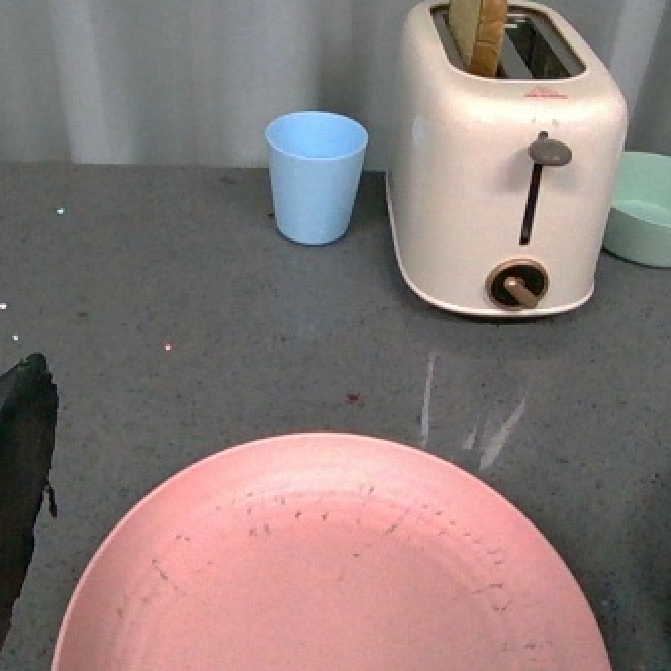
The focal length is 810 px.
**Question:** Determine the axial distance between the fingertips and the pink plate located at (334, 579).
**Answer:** 169 millimetres

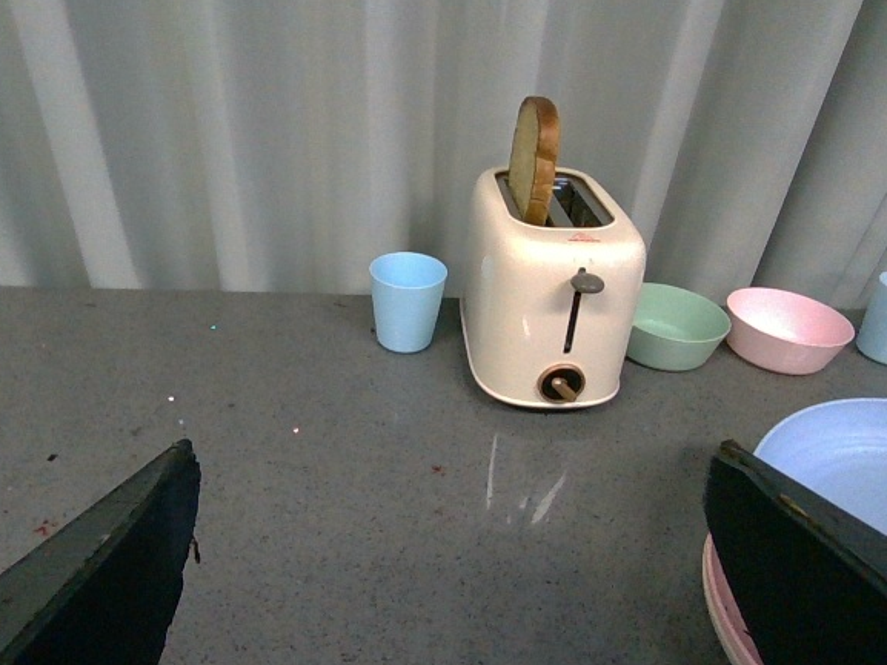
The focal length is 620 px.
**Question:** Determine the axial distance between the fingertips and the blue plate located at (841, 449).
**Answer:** 238 millimetres

